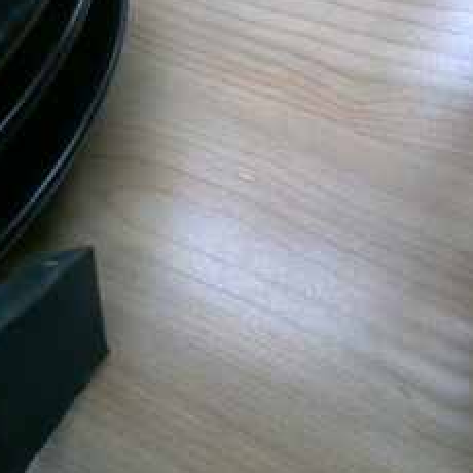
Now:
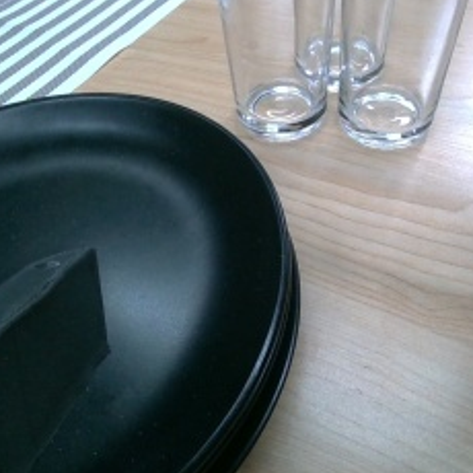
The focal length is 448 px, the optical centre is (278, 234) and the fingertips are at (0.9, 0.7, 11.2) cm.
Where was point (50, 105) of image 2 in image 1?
out of view
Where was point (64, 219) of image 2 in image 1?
out of view
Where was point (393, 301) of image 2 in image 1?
[301, 90]
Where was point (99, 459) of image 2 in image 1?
out of view
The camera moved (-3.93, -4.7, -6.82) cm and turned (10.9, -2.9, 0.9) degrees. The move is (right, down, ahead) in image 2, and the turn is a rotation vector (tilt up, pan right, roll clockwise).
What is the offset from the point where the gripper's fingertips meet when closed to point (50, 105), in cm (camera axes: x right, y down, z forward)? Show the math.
In image 1: out of view, so can't triangulate
Depth ≈ 23.4 cm
Right of the camera = (x - centre x) * depth / focal length = (50 - 278) * 23.4 / 448 = -11.9 cm
Down from the camera = (y - centre y) * depth / focal length = (105 - 234) * 23.4 / 448 = -6.7 cm
Offset = (right, down, depth) - fingertips = (-11.9, -6.7, 23.4) - (0.9, 0.7, 11.2) = (-12.8, -7.4, 12.2) cm
Between the fingers? no
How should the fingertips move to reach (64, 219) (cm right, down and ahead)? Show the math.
In image 1: out of view, so can't triangulate
Depth ≈ 22.5 cm
Right of the camera = (x - centre x) * depth / focal length = (64 - 278) * 22.5 / 448 = -10.7 cm
Down from the camera = (y - centre y) * depth / focal length = (219 - 234) * 22.5 / 448 = -0.8 cm
Offset = (right, down, depth) - fingertips = (-10.7, -0.8, 22.5) - (0.9, 0.7, 11.2) = (-11.6, -1.5, 11.3) cm
Between the fingers? no
